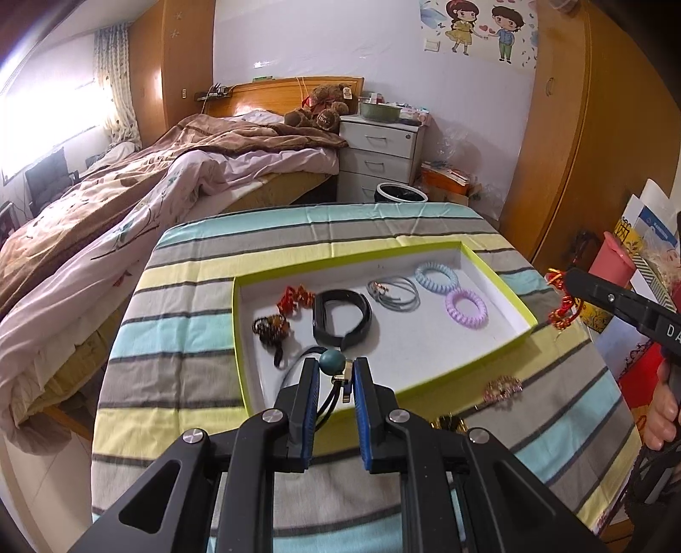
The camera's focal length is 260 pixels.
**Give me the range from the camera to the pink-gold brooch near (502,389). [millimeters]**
195mm.

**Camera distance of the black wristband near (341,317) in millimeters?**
250mm.

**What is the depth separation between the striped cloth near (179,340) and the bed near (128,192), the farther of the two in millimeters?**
394mm.

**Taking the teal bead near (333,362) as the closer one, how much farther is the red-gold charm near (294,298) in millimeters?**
134mm.

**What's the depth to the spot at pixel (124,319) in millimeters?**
227mm.

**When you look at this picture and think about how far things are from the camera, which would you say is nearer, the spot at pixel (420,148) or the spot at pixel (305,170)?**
The spot at pixel (305,170).

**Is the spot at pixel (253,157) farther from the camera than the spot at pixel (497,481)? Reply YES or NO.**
YES.

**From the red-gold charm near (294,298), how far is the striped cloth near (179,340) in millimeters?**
122mm.

